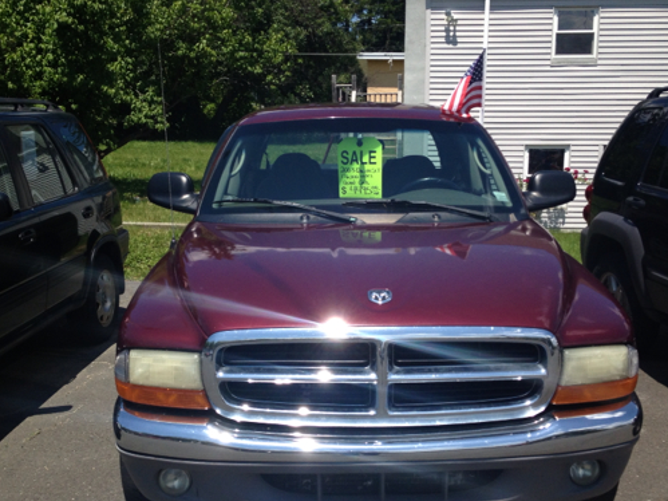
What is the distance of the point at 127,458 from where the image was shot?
2.84m

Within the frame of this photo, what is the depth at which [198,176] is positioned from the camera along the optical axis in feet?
68.1

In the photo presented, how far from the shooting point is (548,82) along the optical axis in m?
16.6

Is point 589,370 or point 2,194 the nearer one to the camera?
point 589,370

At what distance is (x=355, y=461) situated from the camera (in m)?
2.66

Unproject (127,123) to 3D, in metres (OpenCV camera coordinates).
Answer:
(-4.28, -2.62, 17.07)

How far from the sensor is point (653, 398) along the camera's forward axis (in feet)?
16.9

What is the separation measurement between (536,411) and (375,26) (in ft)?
173

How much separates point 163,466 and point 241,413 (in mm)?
323

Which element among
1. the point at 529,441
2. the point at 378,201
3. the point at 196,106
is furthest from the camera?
the point at 196,106

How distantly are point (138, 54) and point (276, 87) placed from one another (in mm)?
13720

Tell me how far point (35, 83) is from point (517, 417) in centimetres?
1235

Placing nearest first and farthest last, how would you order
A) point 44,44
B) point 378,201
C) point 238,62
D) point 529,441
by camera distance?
point 529,441, point 378,201, point 44,44, point 238,62

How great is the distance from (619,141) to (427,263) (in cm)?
355

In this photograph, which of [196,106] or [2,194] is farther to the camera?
[196,106]

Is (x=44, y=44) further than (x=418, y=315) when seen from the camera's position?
Yes

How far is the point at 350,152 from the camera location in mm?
4235

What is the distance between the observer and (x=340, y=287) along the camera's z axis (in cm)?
297

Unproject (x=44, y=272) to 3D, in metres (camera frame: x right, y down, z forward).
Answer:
(-1.88, 0.14, 5.32)

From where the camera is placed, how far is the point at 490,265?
10.6ft

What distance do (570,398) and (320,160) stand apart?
2.04 metres

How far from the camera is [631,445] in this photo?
285 cm

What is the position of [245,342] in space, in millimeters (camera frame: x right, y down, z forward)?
(-298, 310, 2741)
